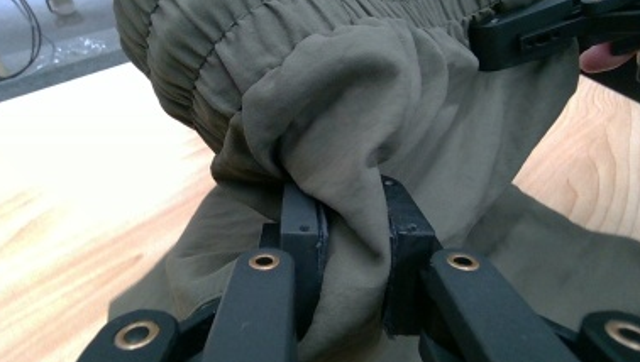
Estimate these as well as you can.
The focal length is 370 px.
Measured in 3D, the distance from the spot at 375,153 to the spot at 248,271 is 1.5 inches.
The direct distance between the spot at 349,0 and the spot at 534,92 works out to 4.8 inches.
Measured point to point, the spot at 488,132 and the spot at 5,43 are 67.7 inches apart.
The range from the camera to the spot at 248,271 is 2.7 inches.
The spot at 534,92 sits 7.0 inches from the camera.
Of the spot at 349,0 and the spot at 16,276, the one in front from the camera's view is the spot at 349,0.
When the spot at 375,153 and the spot at 5,43 are compared by distance to the camera, the closer is the spot at 375,153.
The distance between the lens and the spot at 488,132 is 6.6 inches.
